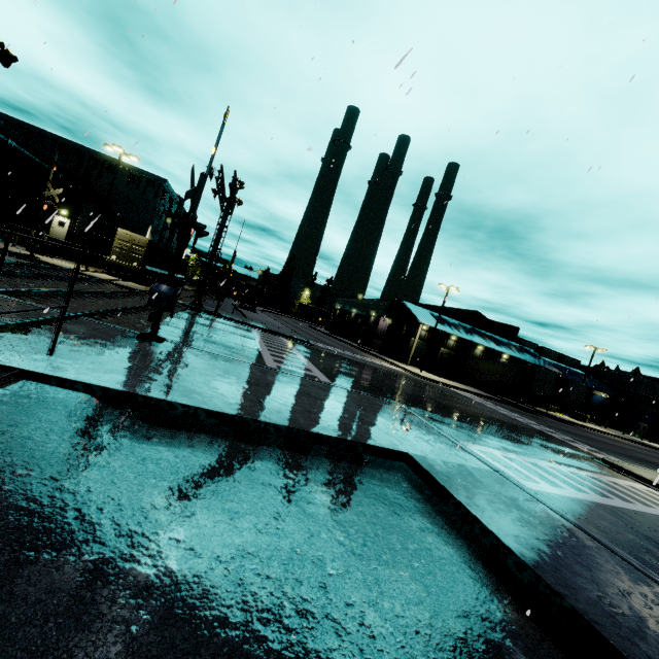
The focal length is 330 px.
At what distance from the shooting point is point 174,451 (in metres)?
4.94

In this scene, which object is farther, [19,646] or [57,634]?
[57,634]

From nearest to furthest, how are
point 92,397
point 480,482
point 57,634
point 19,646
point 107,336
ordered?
point 19,646 < point 57,634 < point 92,397 < point 480,482 < point 107,336

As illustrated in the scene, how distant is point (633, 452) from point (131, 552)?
1476 inches

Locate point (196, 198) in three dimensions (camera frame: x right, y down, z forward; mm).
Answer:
(-3924, -3863, 9695)

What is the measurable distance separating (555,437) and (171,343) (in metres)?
22.5

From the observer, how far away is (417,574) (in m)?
4.09

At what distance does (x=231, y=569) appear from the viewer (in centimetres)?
326

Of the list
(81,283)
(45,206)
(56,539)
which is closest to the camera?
(56,539)

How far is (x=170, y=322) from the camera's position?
15672 mm

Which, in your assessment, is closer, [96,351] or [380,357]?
[96,351]

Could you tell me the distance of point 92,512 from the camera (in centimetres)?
314

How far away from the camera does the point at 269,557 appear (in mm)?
3572

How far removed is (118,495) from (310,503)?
2.51 m

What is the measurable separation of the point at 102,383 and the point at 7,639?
4016 millimetres

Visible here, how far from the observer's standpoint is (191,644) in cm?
248

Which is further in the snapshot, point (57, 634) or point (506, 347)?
point (506, 347)

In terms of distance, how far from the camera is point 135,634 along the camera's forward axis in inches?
94.2

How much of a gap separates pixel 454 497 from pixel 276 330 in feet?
79.7

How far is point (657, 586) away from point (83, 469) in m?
7.91

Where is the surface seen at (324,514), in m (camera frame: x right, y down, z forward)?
(-0.07, 2.64, 4.70)

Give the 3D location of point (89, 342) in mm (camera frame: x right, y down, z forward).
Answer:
(-5476, 293, 7504)

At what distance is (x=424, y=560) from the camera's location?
4.40 metres
